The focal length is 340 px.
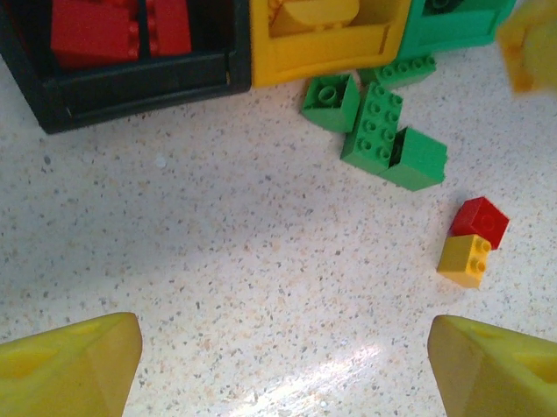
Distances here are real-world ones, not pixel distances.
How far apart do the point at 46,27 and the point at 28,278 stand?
0.14 meters

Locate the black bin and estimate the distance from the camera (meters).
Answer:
(139, 95), 0.190 meters

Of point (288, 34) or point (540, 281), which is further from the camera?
point (540, 281)

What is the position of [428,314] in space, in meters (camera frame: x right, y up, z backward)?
(0.117, -0.083, -0.264)

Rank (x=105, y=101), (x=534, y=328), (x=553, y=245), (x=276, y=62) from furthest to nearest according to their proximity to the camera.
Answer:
(x=553, y=245)
(x=534, y=328)
(x=276, y=62)
(x=105, y=101)

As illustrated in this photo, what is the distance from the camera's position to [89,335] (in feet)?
0.25

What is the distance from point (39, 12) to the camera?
195mm

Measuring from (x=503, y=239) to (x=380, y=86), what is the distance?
178 mm

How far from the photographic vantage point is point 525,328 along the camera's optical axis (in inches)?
11.53

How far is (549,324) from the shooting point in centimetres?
30.2

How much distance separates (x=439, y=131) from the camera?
0.989 ft

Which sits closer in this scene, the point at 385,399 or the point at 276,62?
the point at 276,62

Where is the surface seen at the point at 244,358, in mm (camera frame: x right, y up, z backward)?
(-22, -95, -216)

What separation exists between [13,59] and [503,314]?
1.226ft

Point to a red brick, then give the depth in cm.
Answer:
(482, 222), 26.9 cm

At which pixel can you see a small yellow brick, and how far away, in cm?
(464, 259), 25.4 cm

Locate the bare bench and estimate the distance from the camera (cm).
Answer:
(217, 261), 22.1 cm

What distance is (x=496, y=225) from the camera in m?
0.27

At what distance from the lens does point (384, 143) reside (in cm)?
25.6

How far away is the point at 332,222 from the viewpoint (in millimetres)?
252

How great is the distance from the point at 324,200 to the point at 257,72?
0.332 feet
